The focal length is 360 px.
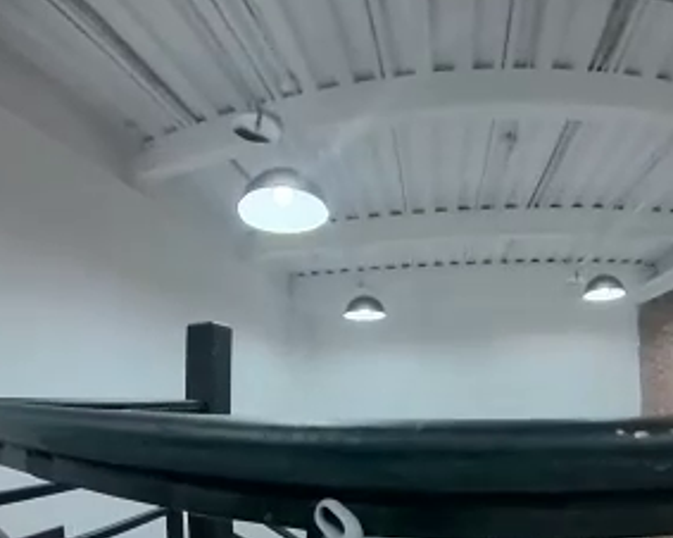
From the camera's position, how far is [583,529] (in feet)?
0.488

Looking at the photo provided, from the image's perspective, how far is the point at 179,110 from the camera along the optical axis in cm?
256.4

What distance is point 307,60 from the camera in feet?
7.371

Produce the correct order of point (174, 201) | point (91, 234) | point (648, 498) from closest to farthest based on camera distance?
point (648, 498)
point (91, 234)
point (174, 201)

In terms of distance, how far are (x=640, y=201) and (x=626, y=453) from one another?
176.91 inches

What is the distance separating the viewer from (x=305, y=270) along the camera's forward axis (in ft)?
18.529

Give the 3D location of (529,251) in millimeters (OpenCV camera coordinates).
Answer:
(2698, -353, 4846)

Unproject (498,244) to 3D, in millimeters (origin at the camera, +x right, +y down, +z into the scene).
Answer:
(2142, -401, 4687)

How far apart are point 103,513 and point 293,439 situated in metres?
2.836

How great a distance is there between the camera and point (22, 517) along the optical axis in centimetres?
136.2

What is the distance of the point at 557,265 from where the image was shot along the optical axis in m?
5.070

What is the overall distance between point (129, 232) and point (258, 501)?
298.6 cm

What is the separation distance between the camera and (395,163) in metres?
3.241

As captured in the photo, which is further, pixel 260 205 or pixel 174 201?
pixel 174 201

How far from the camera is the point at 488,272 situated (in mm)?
5259

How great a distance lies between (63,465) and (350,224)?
399.0cm

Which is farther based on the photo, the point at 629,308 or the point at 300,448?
the point at 629,308

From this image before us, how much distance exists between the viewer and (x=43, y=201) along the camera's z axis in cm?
199.5

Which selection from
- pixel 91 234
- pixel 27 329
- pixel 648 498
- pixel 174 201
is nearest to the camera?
pixel 648 498

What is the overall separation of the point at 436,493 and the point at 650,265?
6.581 m

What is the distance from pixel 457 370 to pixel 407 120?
372.1 cm

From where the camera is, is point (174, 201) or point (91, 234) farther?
point (174, 201)

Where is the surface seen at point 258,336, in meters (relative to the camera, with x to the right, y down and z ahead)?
(-0.991, 0.824, 4.402)
